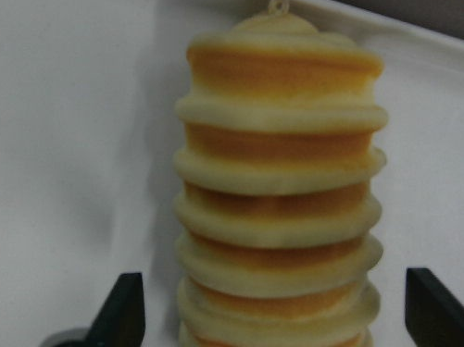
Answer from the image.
[request] Give the fingertip-relative position of the plate at [69, 20], gripper frame. Report lengths in cm. Use signs: + is right and down and forward.
[reply] (-6.9, -9.4, -0.4)
